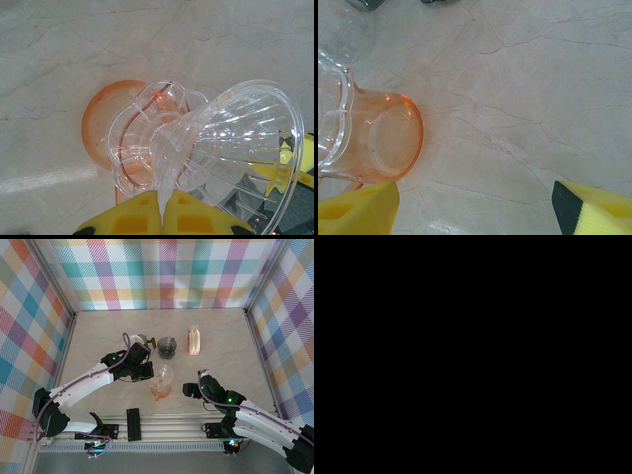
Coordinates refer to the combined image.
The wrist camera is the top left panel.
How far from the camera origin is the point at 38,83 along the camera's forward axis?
0.675 feet

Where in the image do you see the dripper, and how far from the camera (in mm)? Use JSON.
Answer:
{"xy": [235, 148], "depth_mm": 167}

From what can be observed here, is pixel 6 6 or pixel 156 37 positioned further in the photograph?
pixel 156 37

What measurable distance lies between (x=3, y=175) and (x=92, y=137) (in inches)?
3.48

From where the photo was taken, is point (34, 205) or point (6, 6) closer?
point (6, 6)

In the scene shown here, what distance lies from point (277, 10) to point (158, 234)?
15.34 inches

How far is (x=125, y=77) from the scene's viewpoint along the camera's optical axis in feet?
0.796

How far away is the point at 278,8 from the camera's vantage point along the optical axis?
0.334 m

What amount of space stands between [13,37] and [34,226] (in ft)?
0.620

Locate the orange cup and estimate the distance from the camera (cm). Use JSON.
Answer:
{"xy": [98, 126], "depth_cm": 23.8}

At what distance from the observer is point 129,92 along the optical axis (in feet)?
0.811

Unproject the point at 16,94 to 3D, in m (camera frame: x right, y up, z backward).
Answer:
(-0.129, 0.021, -0.199)

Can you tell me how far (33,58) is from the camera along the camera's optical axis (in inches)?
7.90

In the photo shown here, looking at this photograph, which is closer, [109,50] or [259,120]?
[259,120]

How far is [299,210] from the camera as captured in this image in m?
0.182

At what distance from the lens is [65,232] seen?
0.789 ft

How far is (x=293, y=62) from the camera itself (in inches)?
14.72

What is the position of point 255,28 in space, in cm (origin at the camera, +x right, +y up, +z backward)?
(14.8, 13.4, -32.0)

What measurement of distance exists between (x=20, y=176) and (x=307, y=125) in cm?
49.4
